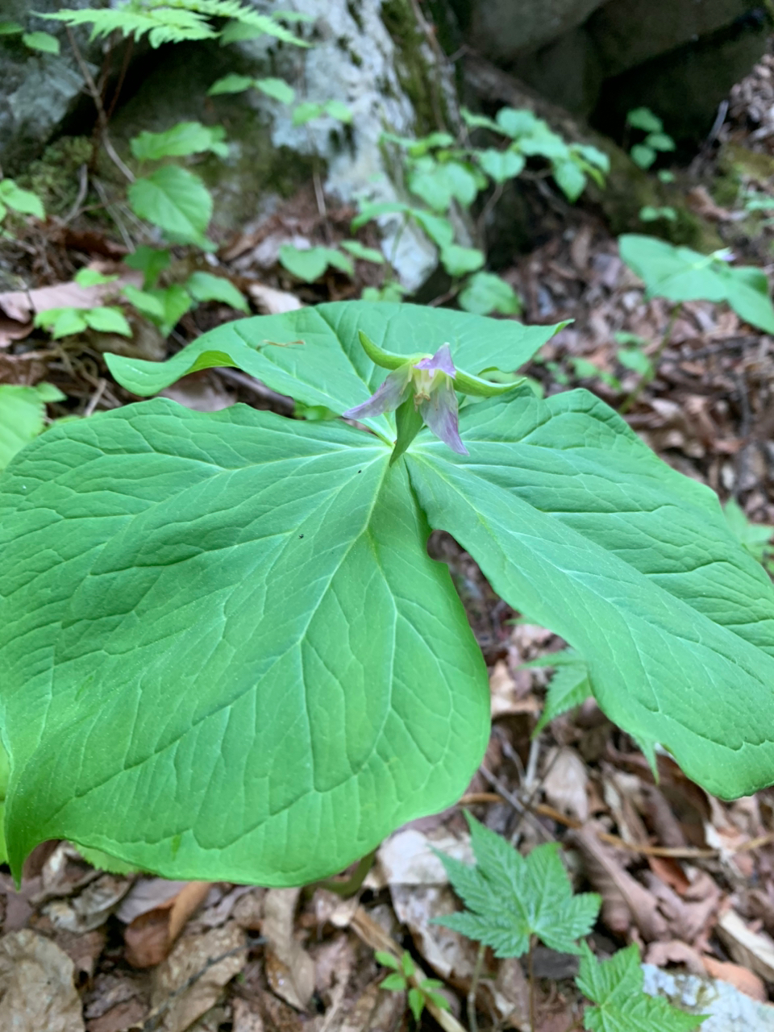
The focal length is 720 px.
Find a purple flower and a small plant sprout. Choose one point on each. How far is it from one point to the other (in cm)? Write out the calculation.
Purple flower: at (424, 393), depth ~ 21.2 cm
Small plant sprout: at (411, 984), depth ~ 31.5 cm
Difference in the image plane ~ 24.1 cm
Depth difference = 31.5 - 21.2 = 10.3 cm
Distance = sqrt(difference in the image plane**2 + depth difference**2) = sqrt(24.1**2 + 10.3**2) = 26.2 cm
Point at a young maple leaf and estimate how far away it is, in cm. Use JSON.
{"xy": [517, 898], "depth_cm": 30.3}
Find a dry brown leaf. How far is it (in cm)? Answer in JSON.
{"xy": [618, 888], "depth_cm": 38.7}
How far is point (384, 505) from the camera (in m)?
0.242
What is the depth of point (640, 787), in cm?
45.9
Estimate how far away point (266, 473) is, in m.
0.249
